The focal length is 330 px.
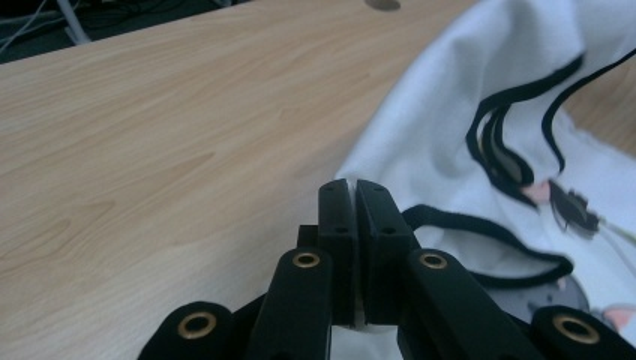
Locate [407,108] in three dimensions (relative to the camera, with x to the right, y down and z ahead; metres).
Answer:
(0.047, -0.038, 0.172)

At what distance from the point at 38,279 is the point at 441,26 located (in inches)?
18.08

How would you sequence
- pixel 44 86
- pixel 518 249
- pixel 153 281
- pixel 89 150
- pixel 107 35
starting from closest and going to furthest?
pixel 153 281, pixel 518 249, pixel 89 150, pixel 44 86, pixel 107 35

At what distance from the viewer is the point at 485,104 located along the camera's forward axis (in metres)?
0.201

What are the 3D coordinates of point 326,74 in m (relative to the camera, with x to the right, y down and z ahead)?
(0.008, -0.104, 0.319)

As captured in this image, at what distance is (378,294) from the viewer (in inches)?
3.00

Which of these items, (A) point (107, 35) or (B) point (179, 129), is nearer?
(B) point (179, 129)

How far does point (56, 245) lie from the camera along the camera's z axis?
0.187 meters

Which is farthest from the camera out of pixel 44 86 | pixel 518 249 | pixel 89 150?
pixel 44 86

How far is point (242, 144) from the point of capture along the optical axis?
0.821 ft

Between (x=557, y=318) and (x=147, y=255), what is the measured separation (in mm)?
195

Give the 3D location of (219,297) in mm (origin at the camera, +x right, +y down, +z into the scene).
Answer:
(-54, 64, 178)

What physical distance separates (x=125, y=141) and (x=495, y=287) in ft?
0.891

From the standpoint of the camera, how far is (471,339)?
0.048 meters

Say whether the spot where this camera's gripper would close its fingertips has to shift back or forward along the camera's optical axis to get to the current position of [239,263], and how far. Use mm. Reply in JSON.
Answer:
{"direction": "forward", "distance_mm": 78}

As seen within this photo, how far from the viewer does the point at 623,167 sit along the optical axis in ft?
0.876

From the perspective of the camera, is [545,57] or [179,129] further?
[179,129]

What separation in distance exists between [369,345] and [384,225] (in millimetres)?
117

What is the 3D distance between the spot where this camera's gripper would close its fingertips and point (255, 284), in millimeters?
99

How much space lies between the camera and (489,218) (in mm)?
213

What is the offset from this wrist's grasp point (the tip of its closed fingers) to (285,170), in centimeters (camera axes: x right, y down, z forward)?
(-3.3, -1.5, 12.5)

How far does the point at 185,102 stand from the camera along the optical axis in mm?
274

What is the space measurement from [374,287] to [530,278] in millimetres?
176

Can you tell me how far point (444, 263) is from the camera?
2.72 inches

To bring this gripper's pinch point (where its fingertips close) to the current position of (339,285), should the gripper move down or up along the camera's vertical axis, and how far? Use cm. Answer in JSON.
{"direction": "down", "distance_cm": 1.8}

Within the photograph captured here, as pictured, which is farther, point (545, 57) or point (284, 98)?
point (284, 98)

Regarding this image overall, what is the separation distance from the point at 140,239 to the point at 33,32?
1921 millimetres
